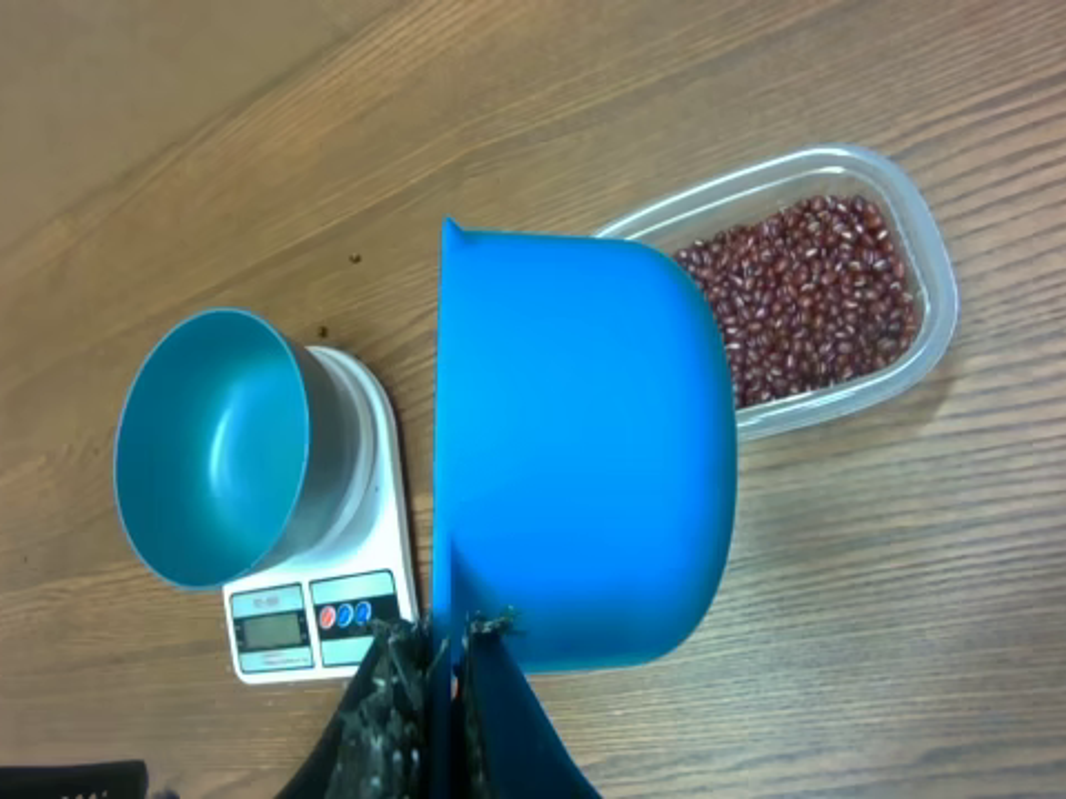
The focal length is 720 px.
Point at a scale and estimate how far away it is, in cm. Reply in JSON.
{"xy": [303, 607], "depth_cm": 47.1}
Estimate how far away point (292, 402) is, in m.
0.48
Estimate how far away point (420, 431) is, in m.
0.47
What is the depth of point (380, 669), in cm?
7.6
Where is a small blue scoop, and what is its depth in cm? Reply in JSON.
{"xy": [585, 411], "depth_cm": 9.6}
